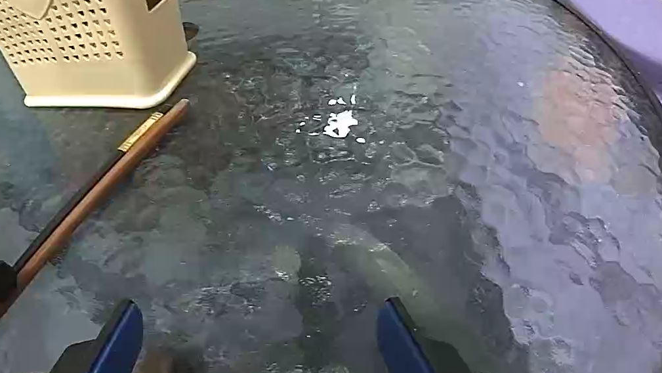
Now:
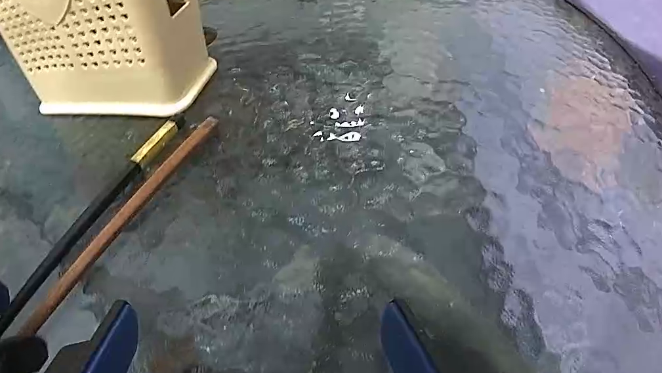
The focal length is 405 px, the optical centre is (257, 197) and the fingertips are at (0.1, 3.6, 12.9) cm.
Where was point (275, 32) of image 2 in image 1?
[256, 27]
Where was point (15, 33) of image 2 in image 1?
[1, 27]
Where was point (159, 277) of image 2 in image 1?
[129, 263]
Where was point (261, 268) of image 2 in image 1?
[225, 255]
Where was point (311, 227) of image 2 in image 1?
[276, 215]
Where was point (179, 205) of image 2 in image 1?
[149, 193]
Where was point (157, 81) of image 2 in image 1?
[135, 73]
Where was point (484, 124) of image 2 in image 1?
[460, 117]
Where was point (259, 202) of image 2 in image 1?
[227, 191]
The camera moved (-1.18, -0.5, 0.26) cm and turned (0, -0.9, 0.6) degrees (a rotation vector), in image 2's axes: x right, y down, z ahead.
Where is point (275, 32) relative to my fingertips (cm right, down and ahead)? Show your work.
In image 1: (256, 27)
Lens distortion: too large to triangulate
Depth: about 29.5 cm
Right of the camera: about 1.4 cm
Down from the camera: about -12.7 cm
From the fingertips = (right, down, depth) - fingertips = (1.4, -12.7, 29.5) - (0.1, 3.6, 12.9) = (1.3, -16.3, 16.6) cm
Would the fingertips close on that exact spot? no
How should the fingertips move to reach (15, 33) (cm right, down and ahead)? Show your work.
In image 1: (1, 27)
Lens distortion: too large to triangulate
Depth: about 21.8 cm
Right of the camera: about -16.1 cm
Down from the camera: about -10.9 cm
From the fingertips = (right, down, depth) - fingertips = (-16.1, -10.9, 21.8) - (0.1, 3.6, 12.9) = (-16.2, -14.5, 8.9) cm
Would the fingertips close on that exact spot? no
